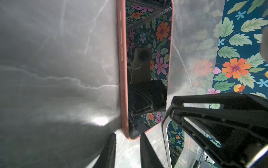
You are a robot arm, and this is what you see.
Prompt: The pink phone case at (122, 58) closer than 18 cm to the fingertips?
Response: yes

